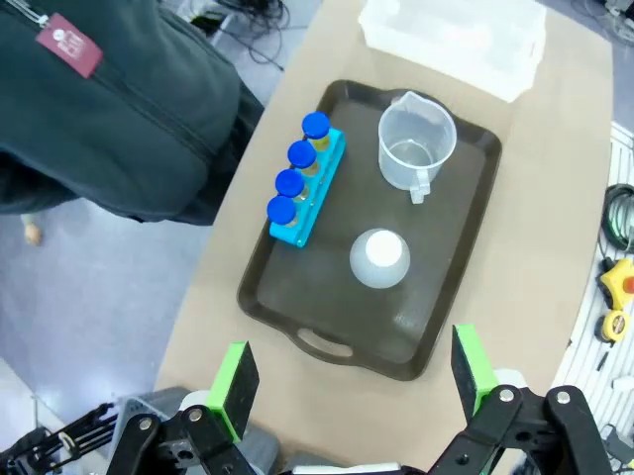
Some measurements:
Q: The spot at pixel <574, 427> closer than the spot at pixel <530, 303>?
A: yes
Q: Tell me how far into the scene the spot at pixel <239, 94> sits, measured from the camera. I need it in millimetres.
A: about 644 mm
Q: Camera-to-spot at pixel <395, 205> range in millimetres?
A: about 517 mm
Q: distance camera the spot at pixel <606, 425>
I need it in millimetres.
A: about 528 mm
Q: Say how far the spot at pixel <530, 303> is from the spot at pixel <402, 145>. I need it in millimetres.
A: about 312 mm
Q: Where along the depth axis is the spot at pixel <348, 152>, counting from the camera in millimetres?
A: about 536 mm
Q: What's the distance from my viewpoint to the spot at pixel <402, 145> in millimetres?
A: about 527 mm
